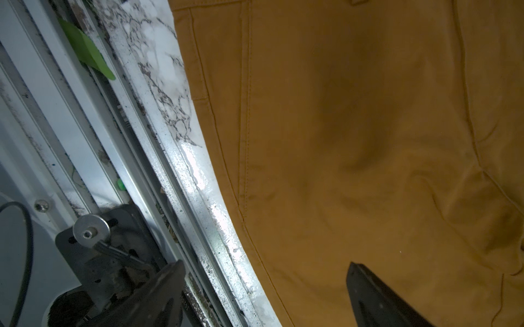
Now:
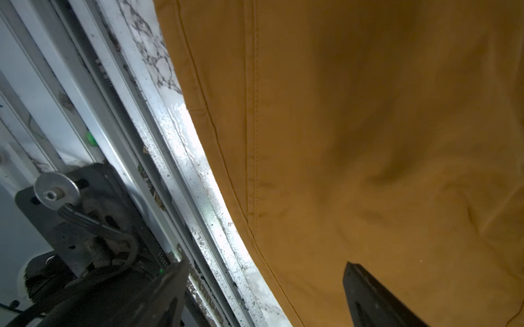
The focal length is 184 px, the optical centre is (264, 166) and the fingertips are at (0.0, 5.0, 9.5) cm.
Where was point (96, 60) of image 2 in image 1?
[127, 124]
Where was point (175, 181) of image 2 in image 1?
[187, 215]
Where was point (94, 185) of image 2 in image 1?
[121, 223]
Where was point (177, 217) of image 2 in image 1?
[188, 248]
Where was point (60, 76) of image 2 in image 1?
[102, 138]
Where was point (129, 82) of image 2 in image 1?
[151, 137]
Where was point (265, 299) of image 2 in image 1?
[271, 323]
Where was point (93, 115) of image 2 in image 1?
[123, 165]
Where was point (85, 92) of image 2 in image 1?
[118, 147]
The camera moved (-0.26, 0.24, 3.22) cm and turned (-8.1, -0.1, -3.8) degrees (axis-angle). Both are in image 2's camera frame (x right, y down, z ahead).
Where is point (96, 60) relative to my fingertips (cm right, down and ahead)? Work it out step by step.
Match in image 1: (127, 124)
Lens distortion: small
Corrected for the turn = (127, 124) rotated by (8.1, 0.1, 3.8) degrees = (125, 86)
Shift in x = 125 − 96 = 29 px
Pixels from centre = 125 − 264 = -139 px
Depth = (focal length × move right − pixels from centre × move ahead) / shift = (184 × (-0.26) − (-139) × 3.22) / 29 = (-47.84 − (-447.58)) / 29 = 399.74 / 29 = 13.8 cm
Right of the camera ≈ -12.6 cm
Down from the camera ≈ -7.5 cm
From the fingertips = (right, down, depth) − fingertips = (-12.6, -7.5, 13.8) − (0.0, 5.0, 9.5) = (-12.6, -12.5, 4.3) cm
If I closed now, would that point be between the fingertips? no
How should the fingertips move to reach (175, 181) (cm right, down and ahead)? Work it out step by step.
Match in image 1: (187, 215)
Lens distortion: small
Corrected for the turn = (187, 215) rotated by (8.1, 0.1, 3.8) degrees = (187, 183)
Shift in x = 187 − 175 = 12 px
Pixels from centre = 187 − 264 = -77 px
Depth = (focal length × move right − pixels from centre × move ahead) / shift = (184 × (-0.26) − (-77) × 3.22) / 12 = (-47.84 − (-247.94)) / 12 = 200.1 / 12 = 16.7 cm
Right of the camera = (x − centre x) × depth / focal length = (175 − 264) × 16.7 / 184 = -8.1 cm
Down from the camera = (y − centre y) × depth / focal length = (181 − 166) × 16.7 / 184 = 1.4 cm
From the fingertips = (right, down, depth) − fingertips = (-8.1, 1.4, 16.7) − (0.0, 5.0, 9.5) = (-8.1, -3.6, 7.2) cm
If I closed now, would that point be between the fingertips? no
